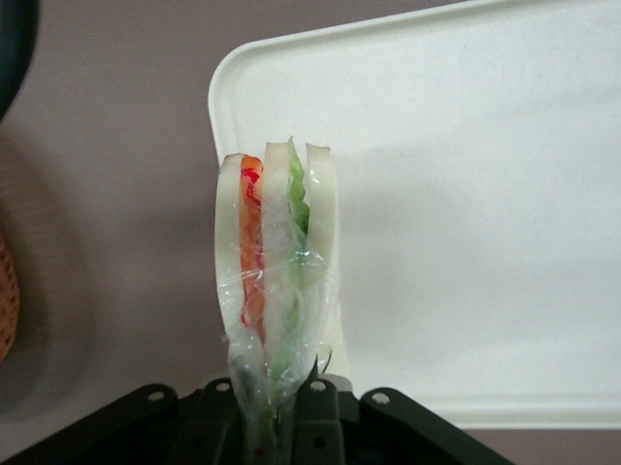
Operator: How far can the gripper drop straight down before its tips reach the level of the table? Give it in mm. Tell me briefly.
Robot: The drop is 103 millimeters.
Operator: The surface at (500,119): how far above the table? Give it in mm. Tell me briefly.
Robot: It's 0 millimeters up.
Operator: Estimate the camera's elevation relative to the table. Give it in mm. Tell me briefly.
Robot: It's 242 millimeters up.
